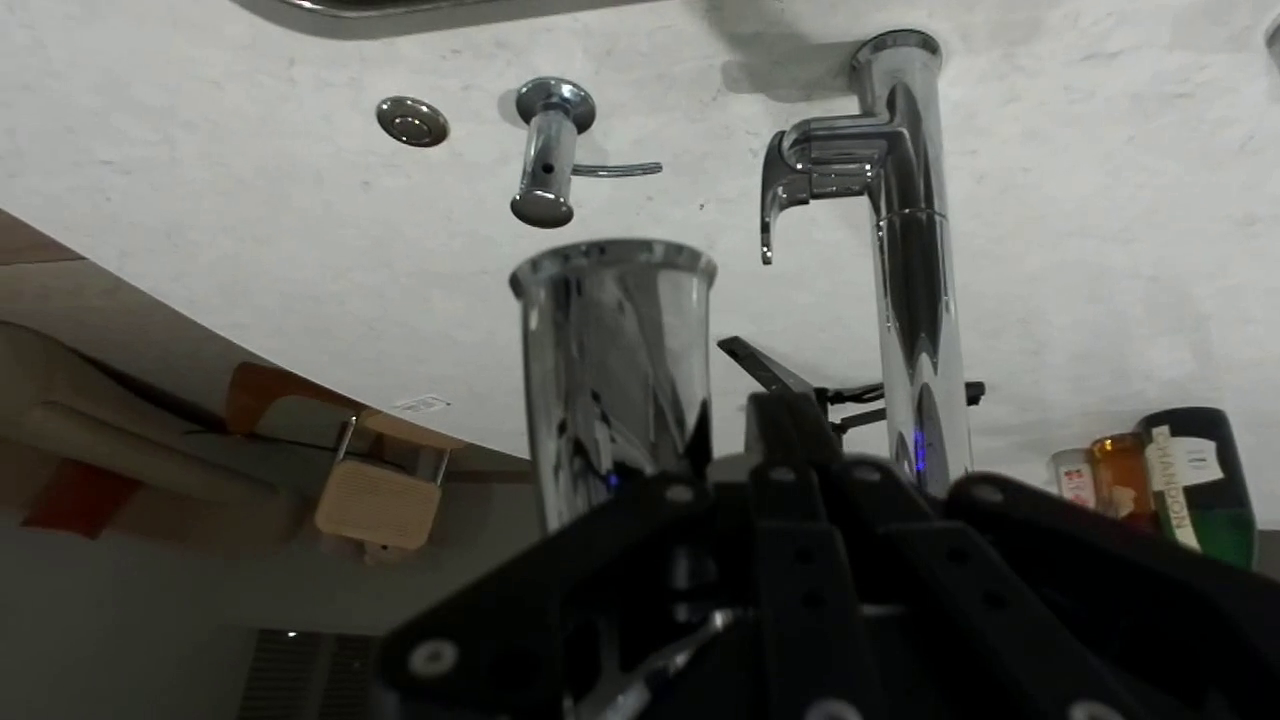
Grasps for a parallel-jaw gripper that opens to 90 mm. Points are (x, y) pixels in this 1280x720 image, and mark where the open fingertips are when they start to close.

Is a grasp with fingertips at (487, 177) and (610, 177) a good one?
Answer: Yes

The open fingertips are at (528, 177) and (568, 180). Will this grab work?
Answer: No

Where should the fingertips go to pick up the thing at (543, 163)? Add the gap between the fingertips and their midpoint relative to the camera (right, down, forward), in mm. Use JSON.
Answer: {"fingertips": [[498, 173], [597, 173]], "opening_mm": 61, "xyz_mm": [-60, -115, 447]}

